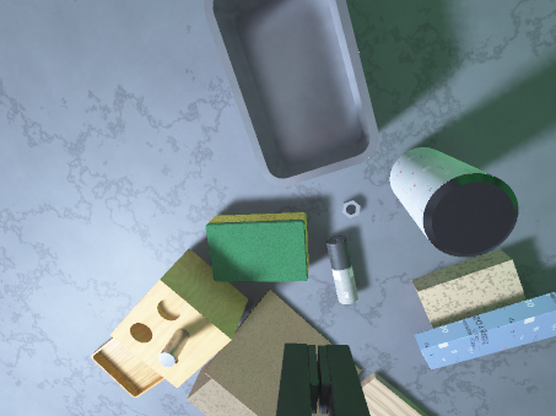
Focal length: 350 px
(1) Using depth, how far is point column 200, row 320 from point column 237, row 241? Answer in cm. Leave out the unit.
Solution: 8
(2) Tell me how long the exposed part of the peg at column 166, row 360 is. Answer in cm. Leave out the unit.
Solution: 4
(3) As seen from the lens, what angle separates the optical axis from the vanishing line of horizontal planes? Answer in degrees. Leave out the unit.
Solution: 72
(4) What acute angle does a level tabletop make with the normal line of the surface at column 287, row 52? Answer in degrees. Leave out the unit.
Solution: 90
